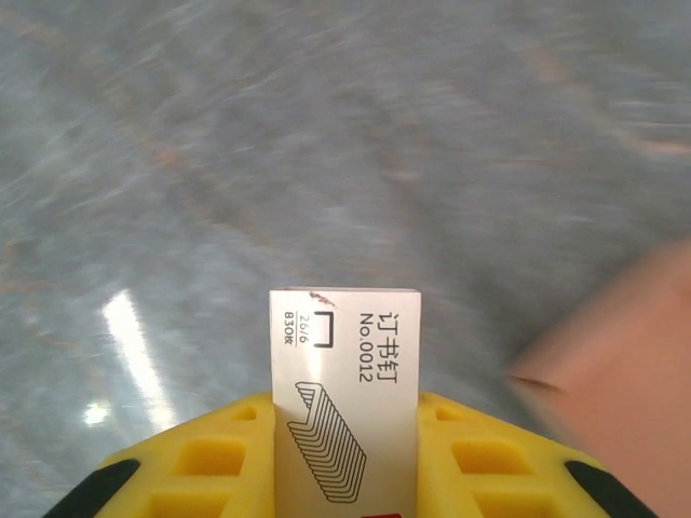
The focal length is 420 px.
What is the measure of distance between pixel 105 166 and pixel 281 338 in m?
0.186

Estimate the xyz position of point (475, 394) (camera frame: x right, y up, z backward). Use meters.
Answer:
(0.060, -0.067, -0.202)

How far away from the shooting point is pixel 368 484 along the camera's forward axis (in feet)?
0.265

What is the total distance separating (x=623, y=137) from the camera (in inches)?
8.81

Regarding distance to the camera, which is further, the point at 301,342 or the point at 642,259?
the point at 642,259

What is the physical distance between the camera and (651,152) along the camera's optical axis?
22.3 cm

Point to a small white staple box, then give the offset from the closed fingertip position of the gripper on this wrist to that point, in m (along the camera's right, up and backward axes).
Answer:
[343,368], offset (-0.002, 0.014, 0.012)

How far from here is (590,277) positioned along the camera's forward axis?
212mm

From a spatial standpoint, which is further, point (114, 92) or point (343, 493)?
point (114, 92)

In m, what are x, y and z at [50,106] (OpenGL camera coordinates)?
(-0.158, 0.079, -0.221)

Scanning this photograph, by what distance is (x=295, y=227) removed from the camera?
213 mm

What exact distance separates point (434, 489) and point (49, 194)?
0.767 ft

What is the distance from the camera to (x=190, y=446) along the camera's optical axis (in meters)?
0.070

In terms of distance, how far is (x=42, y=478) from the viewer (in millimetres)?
192

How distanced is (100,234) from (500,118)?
0.215m

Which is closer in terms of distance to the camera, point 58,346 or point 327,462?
point 327,462

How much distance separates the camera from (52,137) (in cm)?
21.8

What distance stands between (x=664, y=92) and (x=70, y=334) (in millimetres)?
333
